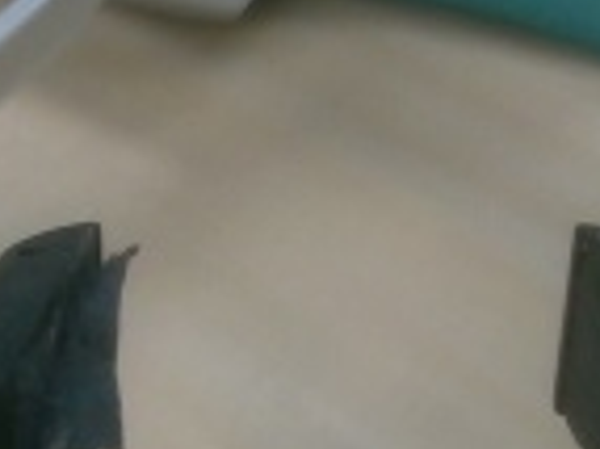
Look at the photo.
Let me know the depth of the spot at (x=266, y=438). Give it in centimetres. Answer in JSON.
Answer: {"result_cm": 15.8}
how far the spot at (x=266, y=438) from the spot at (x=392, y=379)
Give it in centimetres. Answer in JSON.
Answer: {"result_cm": 2.5}
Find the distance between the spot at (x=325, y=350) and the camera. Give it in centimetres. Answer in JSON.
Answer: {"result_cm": 16.7}
